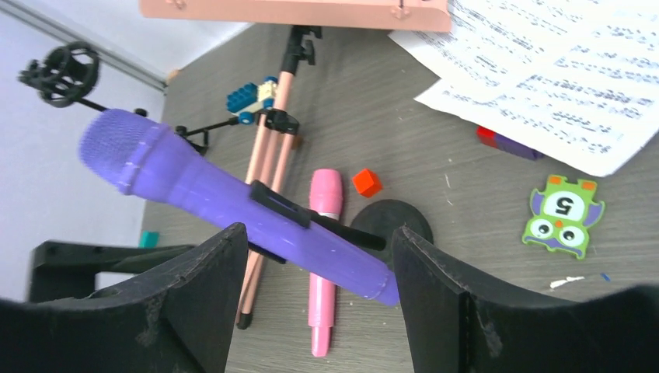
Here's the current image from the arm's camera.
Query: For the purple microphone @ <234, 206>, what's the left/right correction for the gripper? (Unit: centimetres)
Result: left 5.3 centimetres
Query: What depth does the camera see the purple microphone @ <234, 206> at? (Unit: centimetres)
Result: 20.9 centimetres
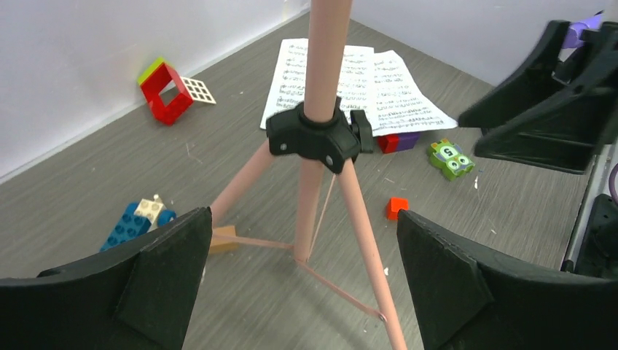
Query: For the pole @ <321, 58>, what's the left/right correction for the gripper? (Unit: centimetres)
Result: right 0.9 centimetres
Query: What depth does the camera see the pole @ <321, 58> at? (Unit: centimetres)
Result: 16.6 centimetres
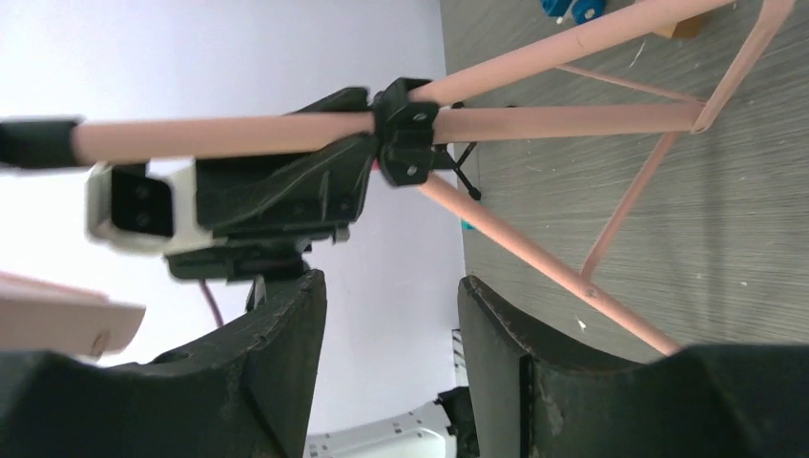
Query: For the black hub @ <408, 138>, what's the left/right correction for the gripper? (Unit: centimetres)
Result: right 0.8 centimetres
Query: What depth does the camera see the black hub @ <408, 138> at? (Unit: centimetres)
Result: 20.9 centimetres
